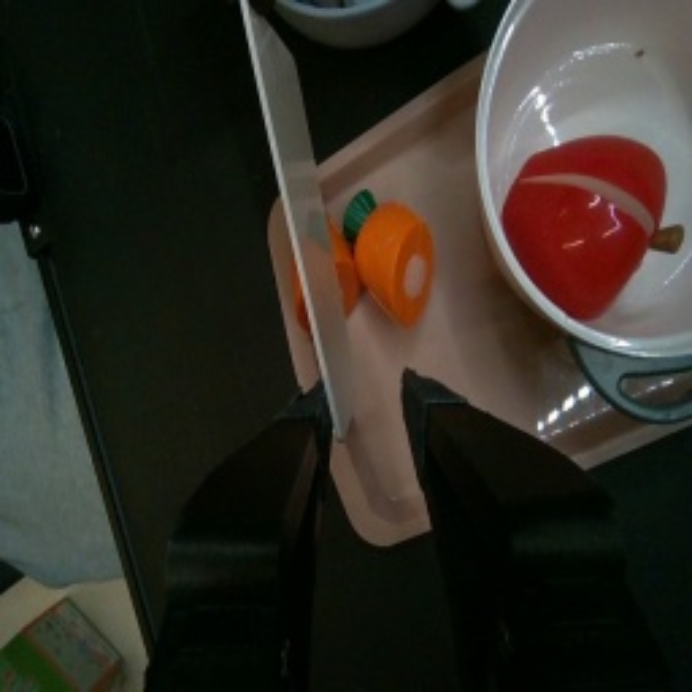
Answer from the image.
1. Could you estimate how far the pink board at (455, 355) is from the camera? Tell me briefly.
23.0 cm from the camera.
2. The spot at (558, 598) — depth? Answer in a sentence.
The spot at (558, 598) sits about 7.1 cm away.
3. Compute the depth of the spot at (555, 474) in camera coordinates. Tell me briefly.
Estimated at 8.0 cm.
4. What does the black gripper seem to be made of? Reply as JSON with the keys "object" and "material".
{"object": "black gripper", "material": "plastic"}
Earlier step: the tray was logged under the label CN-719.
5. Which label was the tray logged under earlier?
The tray was logged under the label CN-719.
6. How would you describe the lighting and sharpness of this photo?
Dim and slightly blurry
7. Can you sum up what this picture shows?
A black gripper is at a thin pale flat object above a pink tray with orange toy food on it, next to a white-lined pot that has a red toy fruit inside.
8. Of the two, the spot at (14, 258) and the spot at (501, 317), which one is farther back? Answer in a sentence.
The spot at (14, 258) is the farther one.
